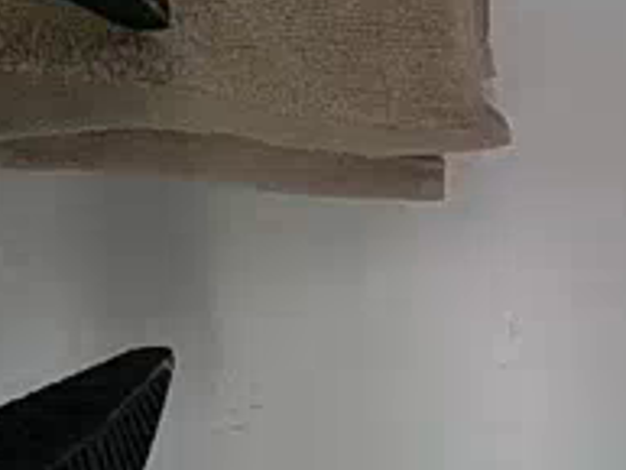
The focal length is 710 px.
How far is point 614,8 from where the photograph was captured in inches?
12.02

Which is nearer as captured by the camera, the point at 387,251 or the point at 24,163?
the point at 24,163

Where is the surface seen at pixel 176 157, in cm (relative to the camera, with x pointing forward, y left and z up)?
(22.4, 4.0, 2.4)

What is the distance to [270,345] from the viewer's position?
25.5 centimetres

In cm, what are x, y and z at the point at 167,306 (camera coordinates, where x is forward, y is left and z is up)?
(24.2, 4.6, -2.3)

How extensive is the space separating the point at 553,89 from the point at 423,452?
16.1 centimetres

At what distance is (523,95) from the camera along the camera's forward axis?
288 millimetres

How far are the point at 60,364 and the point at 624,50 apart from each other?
0.264 m

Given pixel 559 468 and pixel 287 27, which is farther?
pixel 559 468

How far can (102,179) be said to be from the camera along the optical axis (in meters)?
0.234

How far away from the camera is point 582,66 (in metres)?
0.299

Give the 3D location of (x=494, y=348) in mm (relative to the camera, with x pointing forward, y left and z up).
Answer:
(285, -75, -47)

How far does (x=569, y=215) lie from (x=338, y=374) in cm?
12.3

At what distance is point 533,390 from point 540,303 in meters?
0.037

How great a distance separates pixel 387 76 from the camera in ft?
0.775

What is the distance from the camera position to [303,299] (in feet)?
0.847

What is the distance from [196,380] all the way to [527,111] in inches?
6.62

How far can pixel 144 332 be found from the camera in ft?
0.787

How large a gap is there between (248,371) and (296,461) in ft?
0.123

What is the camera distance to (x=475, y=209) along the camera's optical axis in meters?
0.282
